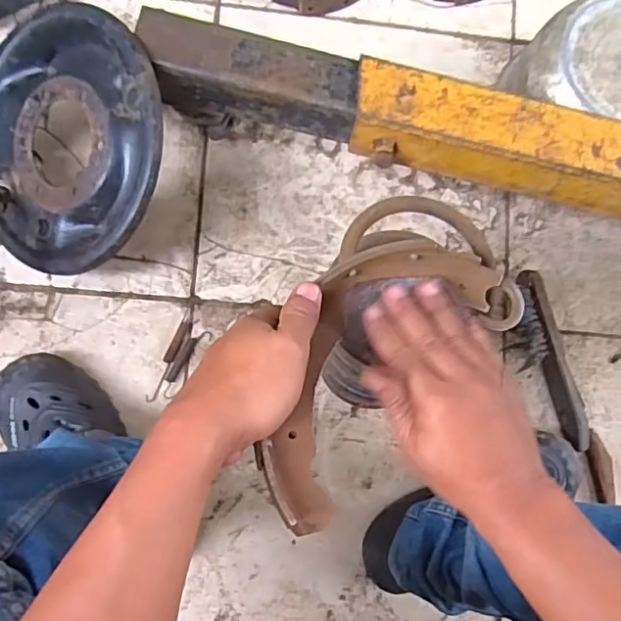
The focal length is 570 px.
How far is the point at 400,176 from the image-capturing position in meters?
0.769

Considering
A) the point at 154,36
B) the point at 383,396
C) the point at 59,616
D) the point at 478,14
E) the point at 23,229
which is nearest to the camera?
the point at 59,616

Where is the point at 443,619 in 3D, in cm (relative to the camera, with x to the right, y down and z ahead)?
(16.2, 37.6, 64.3)

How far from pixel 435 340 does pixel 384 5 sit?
619 millimetres

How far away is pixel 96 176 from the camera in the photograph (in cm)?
63.1

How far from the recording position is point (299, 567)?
25.44 inches

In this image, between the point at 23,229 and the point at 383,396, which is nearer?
the point at 383,396

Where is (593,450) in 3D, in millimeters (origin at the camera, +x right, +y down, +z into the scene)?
(360, 179, 693)

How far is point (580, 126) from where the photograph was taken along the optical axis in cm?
61.2

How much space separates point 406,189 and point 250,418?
538 mm

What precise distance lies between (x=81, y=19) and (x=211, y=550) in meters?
0.586

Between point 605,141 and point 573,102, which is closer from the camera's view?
point 605,141

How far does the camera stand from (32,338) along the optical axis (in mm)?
695

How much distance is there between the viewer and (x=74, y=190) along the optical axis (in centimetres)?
64.7

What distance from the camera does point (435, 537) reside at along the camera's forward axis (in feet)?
1.785

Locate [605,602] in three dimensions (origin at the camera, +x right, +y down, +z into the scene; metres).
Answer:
(0.157, 0.155, 0.278)

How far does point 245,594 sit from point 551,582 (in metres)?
0.440

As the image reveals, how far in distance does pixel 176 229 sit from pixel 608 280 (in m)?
0.571

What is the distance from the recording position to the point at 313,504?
1.097 feet

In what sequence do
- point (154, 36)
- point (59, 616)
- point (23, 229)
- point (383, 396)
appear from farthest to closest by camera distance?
point (23, 229) → point (154, 36) → point (383, 396) → point (59, 616)

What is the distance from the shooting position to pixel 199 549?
0.646 meters

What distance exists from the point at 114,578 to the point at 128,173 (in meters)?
0.466

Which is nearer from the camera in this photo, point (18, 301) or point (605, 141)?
point (605, 141)
